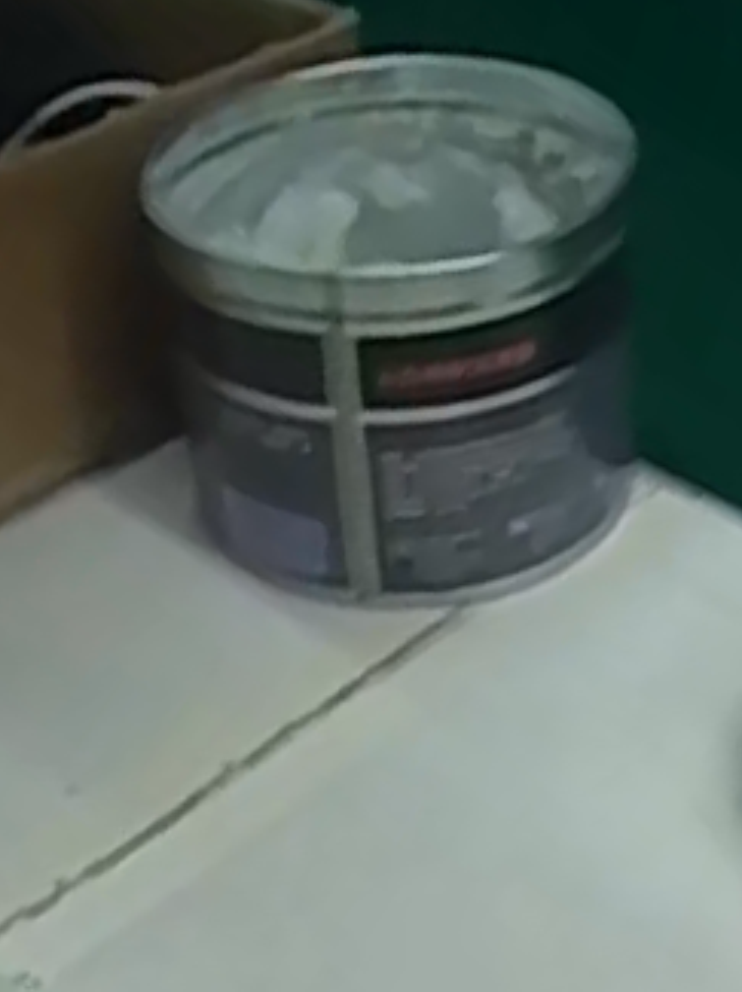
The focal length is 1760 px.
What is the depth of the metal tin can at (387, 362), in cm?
49.5
